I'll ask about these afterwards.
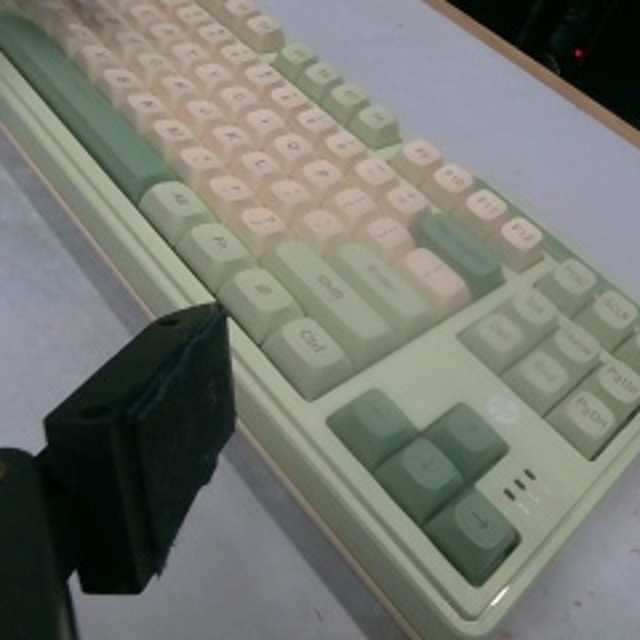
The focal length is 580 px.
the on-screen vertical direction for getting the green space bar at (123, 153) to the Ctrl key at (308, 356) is down
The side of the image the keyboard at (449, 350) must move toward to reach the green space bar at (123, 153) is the left.
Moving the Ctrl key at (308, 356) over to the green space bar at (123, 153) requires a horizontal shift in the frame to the left.
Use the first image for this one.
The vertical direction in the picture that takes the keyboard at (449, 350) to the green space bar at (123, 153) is up.
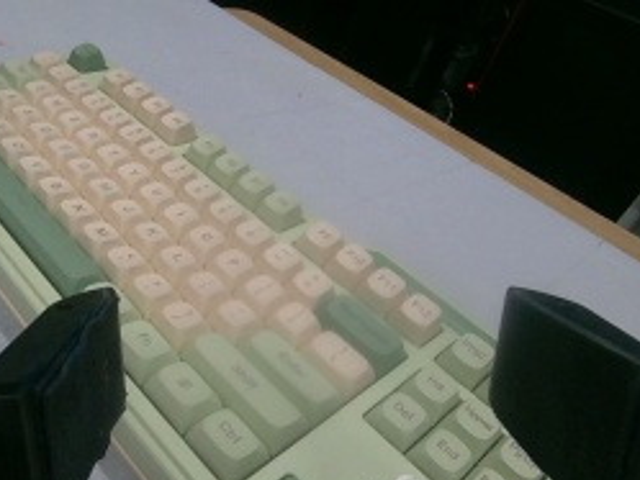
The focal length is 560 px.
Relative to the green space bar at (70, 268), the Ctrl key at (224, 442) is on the right in the image.
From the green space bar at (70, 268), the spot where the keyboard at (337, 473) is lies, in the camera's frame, 98mm right, 69mm down and 34mm back.
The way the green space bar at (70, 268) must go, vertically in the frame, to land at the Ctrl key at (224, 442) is down.
